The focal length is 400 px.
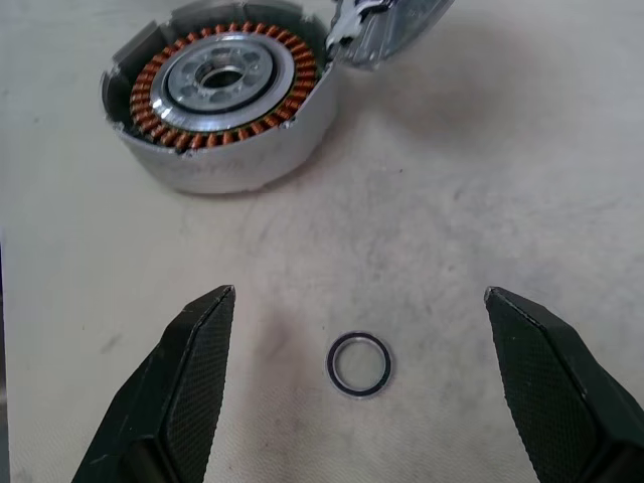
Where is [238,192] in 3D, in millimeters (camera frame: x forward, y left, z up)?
(151, 29, 18)

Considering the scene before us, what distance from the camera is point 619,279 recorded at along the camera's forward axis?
0.120m

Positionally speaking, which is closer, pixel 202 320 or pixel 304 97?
pixel 202 320

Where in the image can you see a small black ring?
(359,363)

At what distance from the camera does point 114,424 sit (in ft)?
0.200

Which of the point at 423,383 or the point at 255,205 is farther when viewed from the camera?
the point at 255,205

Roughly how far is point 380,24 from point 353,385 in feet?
0.368

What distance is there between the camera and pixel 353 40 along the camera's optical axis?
13.7 cm

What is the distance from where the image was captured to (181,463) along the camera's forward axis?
6.5 cm

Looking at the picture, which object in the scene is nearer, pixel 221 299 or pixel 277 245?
pixel 221 299

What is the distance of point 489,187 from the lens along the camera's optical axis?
142 mm

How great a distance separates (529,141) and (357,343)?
4.10 inches

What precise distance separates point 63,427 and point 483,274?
0.134m

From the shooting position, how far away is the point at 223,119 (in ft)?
0.477

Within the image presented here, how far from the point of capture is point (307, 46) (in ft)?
0.542

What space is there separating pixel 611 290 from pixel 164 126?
0.524ft

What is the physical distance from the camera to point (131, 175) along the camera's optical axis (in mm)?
161

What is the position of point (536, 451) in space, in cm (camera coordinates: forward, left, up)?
(7.6, -4.3, -4.1)
